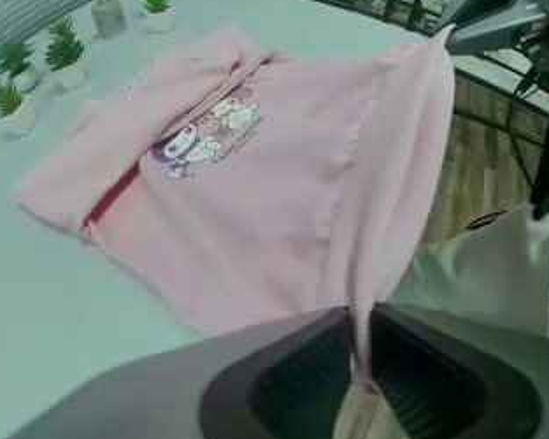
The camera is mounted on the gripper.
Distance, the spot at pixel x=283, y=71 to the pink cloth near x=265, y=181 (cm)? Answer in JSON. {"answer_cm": 21.7}
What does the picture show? A gripper in the foreground pinches part of a pink garment with a cartoon print, while another gripper holds it at the upper right above a pale green surface.
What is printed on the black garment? The garment is pink, not black, and it has cartoon characters with some lettering printed on it.
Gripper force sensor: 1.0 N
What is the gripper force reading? 1.0 N
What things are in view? A pink garment, two grippers, small potted plants, a pale green tabletop, a wooden floor and some dark cables.
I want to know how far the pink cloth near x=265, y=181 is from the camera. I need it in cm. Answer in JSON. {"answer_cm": 29.0}
